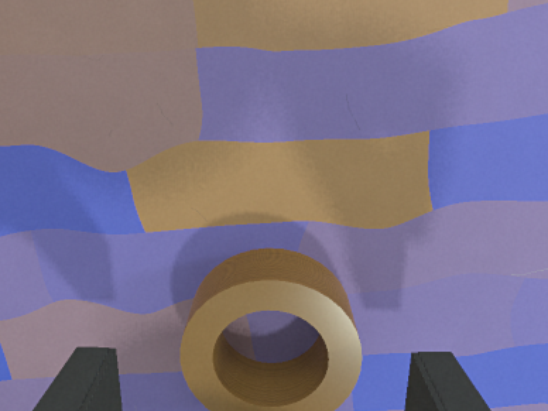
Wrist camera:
How far up or down in the gripper frame must the TCP shift to be aligned with the roll of tape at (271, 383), in centimetres?
Answer: Looking through the wrist camera, the vertical separation between the gripper's forward line and the roll of tape is 1.5 centimeters down.
Quick one: lateral offset from the jaws to the roll of tape, in centimetres?
Answer: In the left-right direction, the roll of tape is displaced from the claw by 0.3 centimeters right.
How far is the spot at (237, 50) from my fingertips, in centimetres?
Answer: The gap from the gripper tips to the spot at (237, 50) is around 8.6 centimeters.
How far must I push the gripper forward so the fingertips line up with the spot at (195, 136), in centimetres?
Answer: Projected onto the approach axis, the distance from the fingertips to the spot at (195, 136) comes to 2.6 centimeters.
